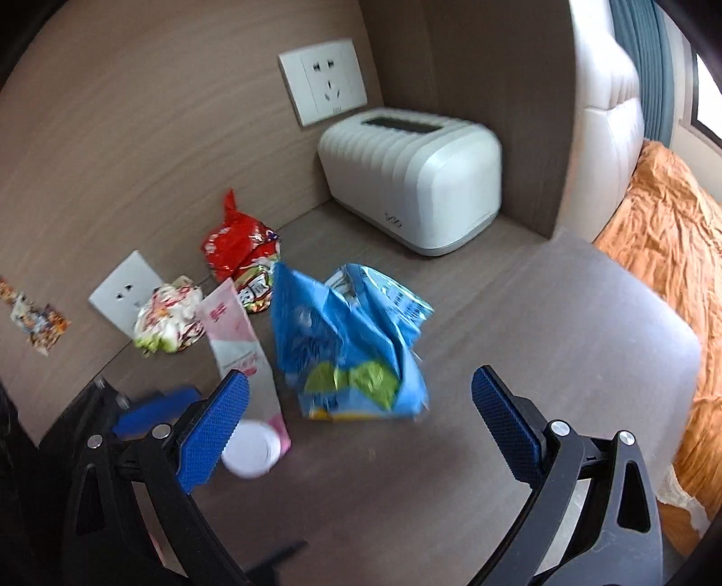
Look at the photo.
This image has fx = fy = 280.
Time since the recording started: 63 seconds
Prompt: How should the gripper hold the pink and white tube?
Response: Gently, without squeezing it hard

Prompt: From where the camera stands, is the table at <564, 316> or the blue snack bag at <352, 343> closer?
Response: The blue snack bag.

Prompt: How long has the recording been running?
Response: The recording has been running for 63 seconds.

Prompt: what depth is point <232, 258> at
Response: Approximately 22.5 cm.

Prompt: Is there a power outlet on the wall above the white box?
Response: Yes, there is an outlet on the wall above the white box.

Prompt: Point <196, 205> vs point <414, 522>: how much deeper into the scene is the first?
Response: Approximately 12.0 cm.

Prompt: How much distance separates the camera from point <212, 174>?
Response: Approximately 22.6 cm.

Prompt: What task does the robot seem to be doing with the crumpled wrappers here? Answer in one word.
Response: Tidying

